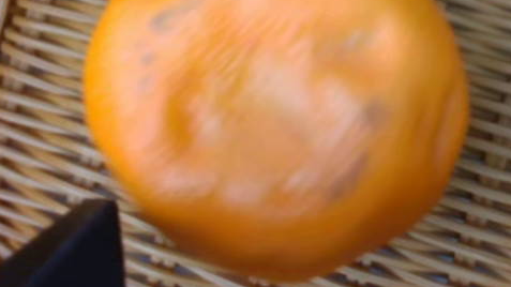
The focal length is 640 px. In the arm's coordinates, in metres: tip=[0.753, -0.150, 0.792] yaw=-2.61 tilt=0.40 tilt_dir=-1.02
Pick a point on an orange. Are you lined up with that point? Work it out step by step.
Orange: at (275, 85)
Where the gripper would land: (340, 231)
Offset right in the picture ~ -0.011 m
Offset up in the picture ~ 0.027 m
Picture right, in the arm's axes = (cos(yaw), sin(yaw)) = (cos(-2.61), sin(-2.61)) = (-0.862, -0.507)
Picture up, in the arm's axes = (-sin(yaw), cos(yaw)) = (0.507, -0.862)
Move = offset right * picture right + offset up * picture up = -0.011 * (-0.862, -0.507) + 0.027 * (0.507, -0.862) = (0.023, -0.018) m
New position = tip + move = (0.753, -0.150) + (0.023, -0.018) = (0.776, -0.168) m
Length of the move = sqrt(0.023**2 + (-0.018)**2) = 0.029 m
Lined up (within 0.02 m)? 0.029 >= 0.02, so no
